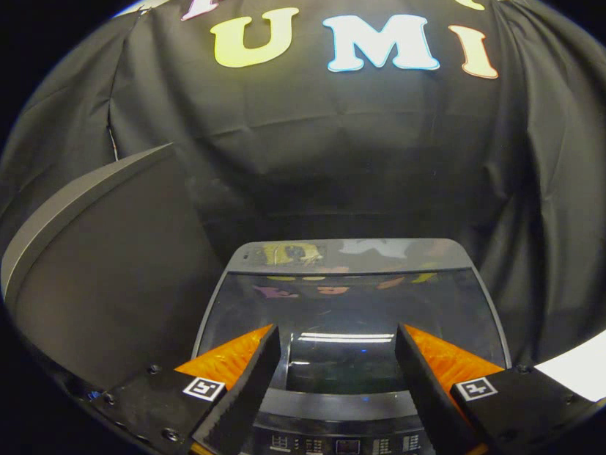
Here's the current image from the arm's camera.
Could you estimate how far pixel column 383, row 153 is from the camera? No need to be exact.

roughly 71 cm

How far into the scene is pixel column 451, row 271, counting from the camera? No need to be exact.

roughly 28 cm

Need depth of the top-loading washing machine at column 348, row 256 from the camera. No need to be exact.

roughly 36 cm

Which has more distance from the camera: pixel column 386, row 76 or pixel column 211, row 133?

pixel column 211, row 133

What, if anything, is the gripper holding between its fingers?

The gripper is not holding anything.

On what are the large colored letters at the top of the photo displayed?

On a black curtain

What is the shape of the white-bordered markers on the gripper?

The markers are square.

